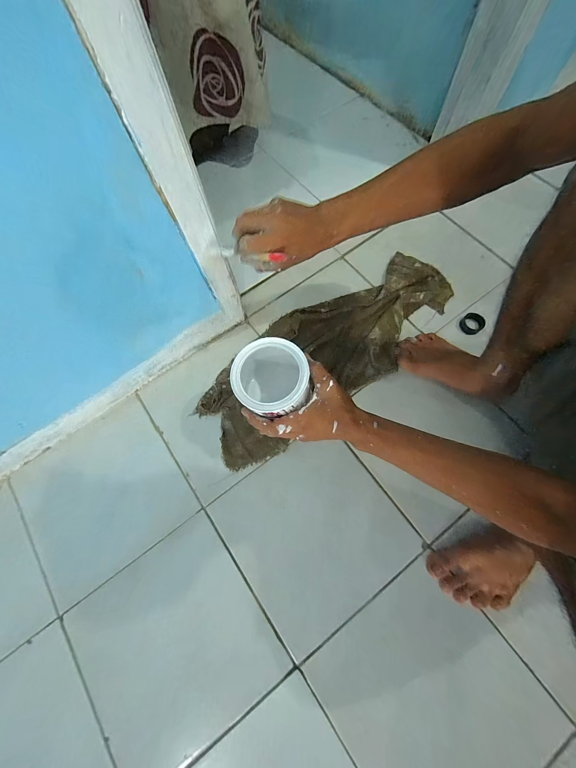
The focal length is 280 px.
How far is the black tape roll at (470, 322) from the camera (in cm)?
64.5
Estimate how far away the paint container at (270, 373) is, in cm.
43.6
